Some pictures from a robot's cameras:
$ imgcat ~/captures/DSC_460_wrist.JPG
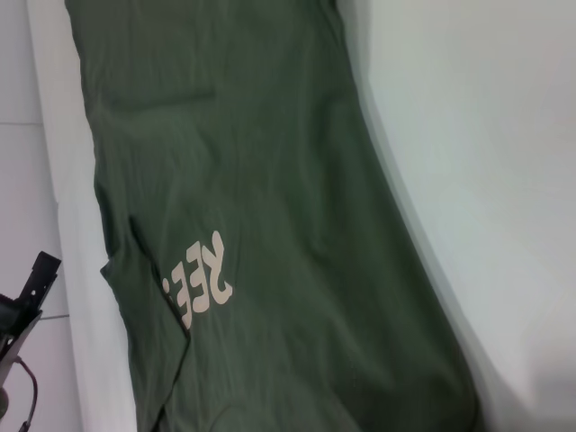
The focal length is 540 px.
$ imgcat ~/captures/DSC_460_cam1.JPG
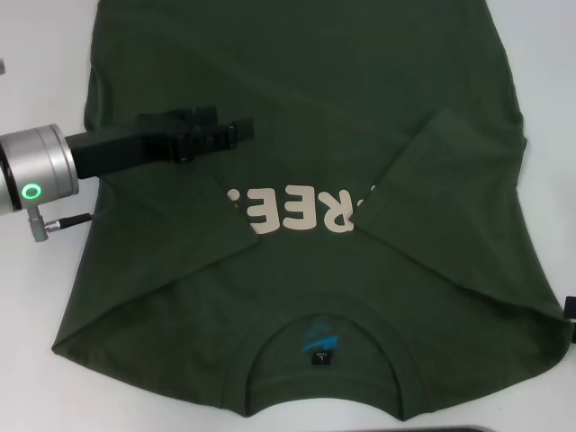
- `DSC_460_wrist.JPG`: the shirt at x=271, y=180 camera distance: 12 inches
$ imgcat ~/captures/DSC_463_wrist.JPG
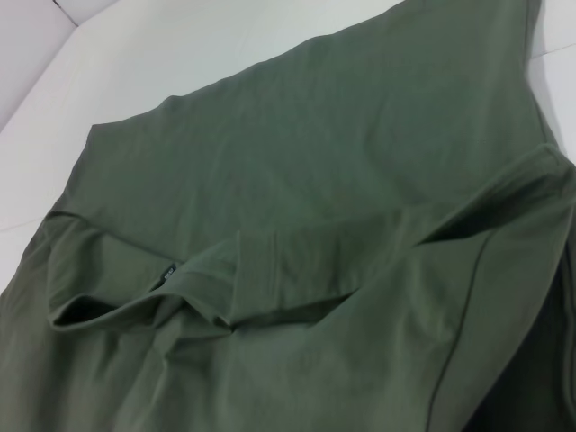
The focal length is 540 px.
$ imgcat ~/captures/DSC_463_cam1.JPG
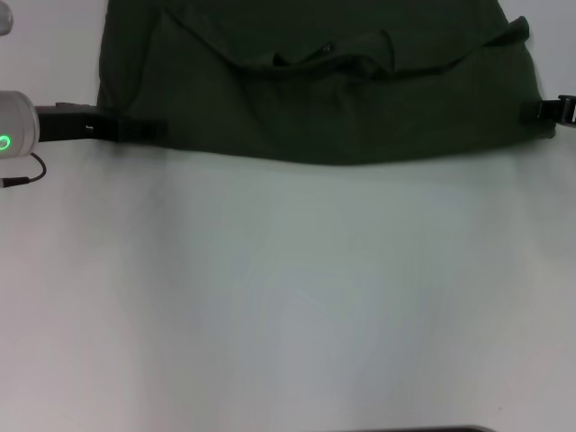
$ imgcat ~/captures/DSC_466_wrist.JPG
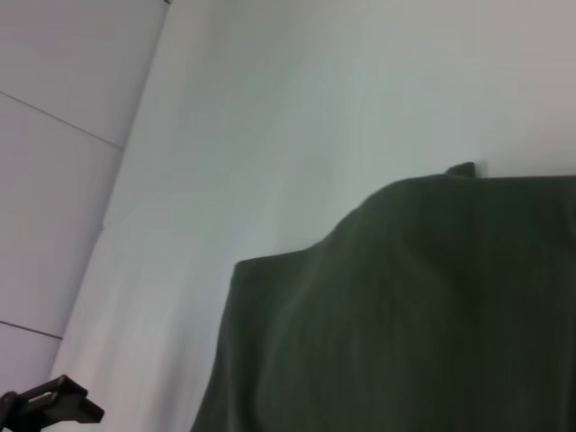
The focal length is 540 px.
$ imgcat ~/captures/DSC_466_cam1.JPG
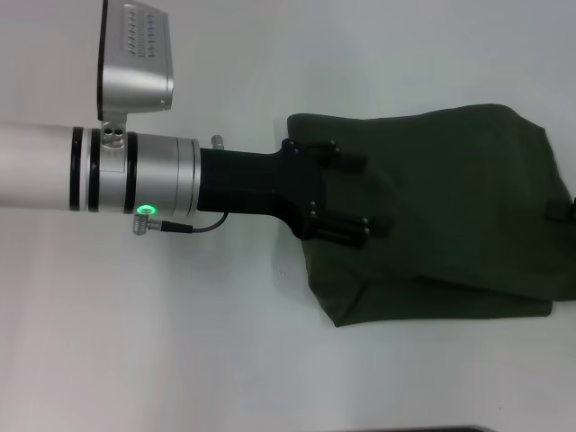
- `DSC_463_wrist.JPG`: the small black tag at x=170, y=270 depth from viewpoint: 16 inches
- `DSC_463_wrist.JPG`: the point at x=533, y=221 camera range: 11 inches
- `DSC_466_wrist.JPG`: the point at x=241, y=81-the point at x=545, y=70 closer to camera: The point at x=545, y=70
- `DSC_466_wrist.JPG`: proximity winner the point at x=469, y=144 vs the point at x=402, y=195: The point at x=402, y=195
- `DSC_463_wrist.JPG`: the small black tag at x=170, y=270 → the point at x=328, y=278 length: 6 inches
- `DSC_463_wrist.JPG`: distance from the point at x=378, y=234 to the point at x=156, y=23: 27 inches
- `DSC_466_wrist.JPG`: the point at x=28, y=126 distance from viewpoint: 39 inches
